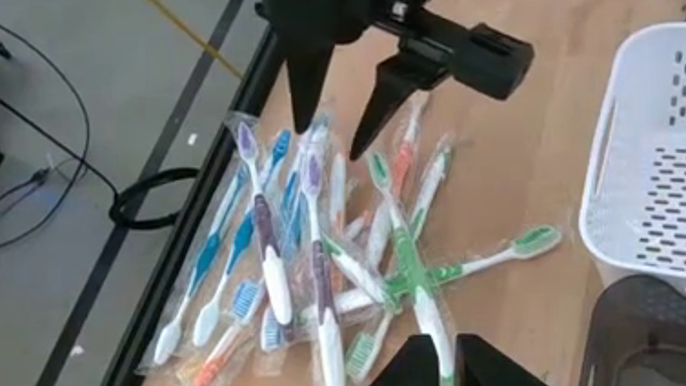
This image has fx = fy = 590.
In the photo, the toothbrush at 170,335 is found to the left of the gripper.
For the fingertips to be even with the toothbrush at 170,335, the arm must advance 0.28 metres.
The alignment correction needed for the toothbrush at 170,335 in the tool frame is 0.17 metres left and 0.15 metres down.
